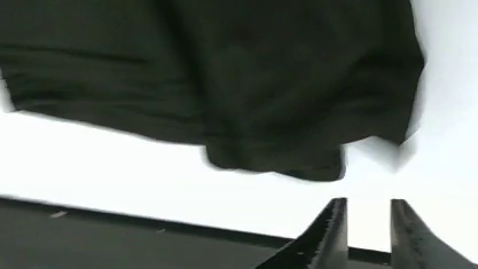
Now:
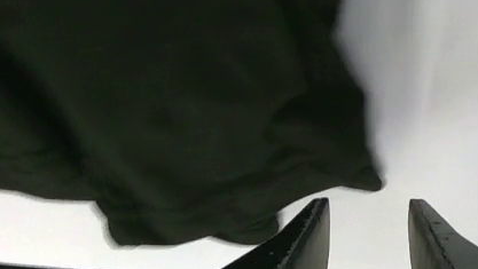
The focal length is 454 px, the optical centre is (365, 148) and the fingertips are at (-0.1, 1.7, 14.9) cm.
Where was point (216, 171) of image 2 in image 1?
[301, 107]
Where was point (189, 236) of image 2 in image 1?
[269, 166]
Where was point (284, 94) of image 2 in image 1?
[365, 47]
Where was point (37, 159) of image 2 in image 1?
[174, 87]
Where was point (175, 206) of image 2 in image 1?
[264, 136]
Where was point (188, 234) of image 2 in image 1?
[269, 163]
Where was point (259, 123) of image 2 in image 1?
[341, 69]
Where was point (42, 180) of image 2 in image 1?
[172, 110]
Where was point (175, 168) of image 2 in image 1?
[273, 102]
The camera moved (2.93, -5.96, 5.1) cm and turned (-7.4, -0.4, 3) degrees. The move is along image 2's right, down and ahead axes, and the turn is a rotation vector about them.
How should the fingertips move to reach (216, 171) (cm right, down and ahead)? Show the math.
Same point in image 1: (301, 107)
Lens distortion: small
With the camera's turn undone = (301, 107) rotated by (7.4, 0.4, -3) degrees = (299, 50)
Shift in y = 50 - 171 = -121 px
Pixels from centre = 50 - 148 = -98 px
Depth = (focal length × move down - pixels from centre × move ahead) / shift = (454 × (-5.96) - (-98) × 5.1) / (-121) = (-2705.84 - (-499.8)) / (-121) = -2206.04 / (-121) = 18.2 cm
Right of the camera = (x - centre x) × depth / focal length = (216 - 365) × 18.2 / 454 = -6.0 cm
Down from the camera = (y - centre y) × depth / focal length = (171 - 148) × 18.2 / 454 = 0.9 cm
From the fingertips = (right, down, depth) - fingertips = (-6.0, 0.9, 18.2) - (-0.1, 1.7, 14.9) = (-5.9, -0.8, 3.3) cm
Is that point where the fingertips would close? no
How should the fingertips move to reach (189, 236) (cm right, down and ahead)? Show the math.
Same point in image 1: (269, 166)
Lens distortion: small
With the camera's turn undone = (269, 166) rotated by (7.4, 0.4, -3) degrees = (272, 112)
Shift in y = 112 - 236 = -124 px
Pixels from centre = 112 - 148 = -36 px
Depth = (focal length × move down - pixels from centre × move ahead) / shift = (454 × (-5.96) - (-36) × 5.1) / (-124) = (-2705.84 - (-183.6)) / (-124) = -2522.24 / (-124) = 20.3 cm
Right of the camera = (x - centre x) × depth / focal length = (189 - 365) × 20.3 / 454 = -7.9 cm
Down from the camera = (y - centre y) × depth / focal length = (236 - 148) × 20.3 / 454 = 3.9 cm
From the fingertips = (right, down, depth) - fingertips = (-7.9, 3.9, 20.3) - (-0.1, 1.7, 14.9) = (-7.8, 2.2, 5.4) cm
Is that point where the fingertips would close? no
